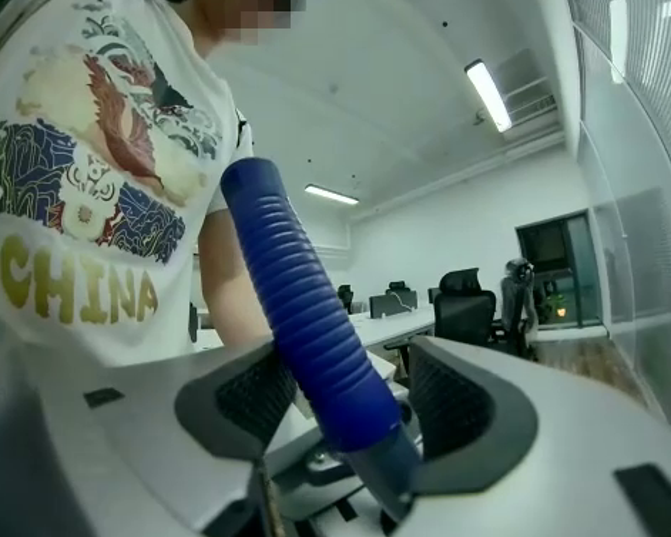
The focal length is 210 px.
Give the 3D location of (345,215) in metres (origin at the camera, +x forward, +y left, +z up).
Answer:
(5.762, -0.269, 1.448)

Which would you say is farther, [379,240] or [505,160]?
[379,240]

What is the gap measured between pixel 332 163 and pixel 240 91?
1.992 m

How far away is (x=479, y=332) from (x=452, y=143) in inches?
129.92

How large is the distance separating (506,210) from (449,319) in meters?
2.804

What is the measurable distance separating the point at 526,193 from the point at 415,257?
2.435 metres

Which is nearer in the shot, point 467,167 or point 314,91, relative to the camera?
point 314,91

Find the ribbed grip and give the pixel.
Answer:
(307, 309)

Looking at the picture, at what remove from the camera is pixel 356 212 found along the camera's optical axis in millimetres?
5542

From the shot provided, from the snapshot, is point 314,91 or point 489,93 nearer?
point 489,93

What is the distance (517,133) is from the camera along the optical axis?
220.9 centimetres

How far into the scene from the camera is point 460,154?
10.507ft

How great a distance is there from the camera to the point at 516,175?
2644 mm

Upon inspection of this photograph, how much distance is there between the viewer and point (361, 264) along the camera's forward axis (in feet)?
18.412

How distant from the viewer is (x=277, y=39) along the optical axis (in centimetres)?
150.7

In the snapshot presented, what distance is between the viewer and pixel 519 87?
168.3 centimetres

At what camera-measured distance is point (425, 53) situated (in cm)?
158.2

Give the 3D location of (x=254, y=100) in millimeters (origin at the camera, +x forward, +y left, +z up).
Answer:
(2301, 1172, 2244)
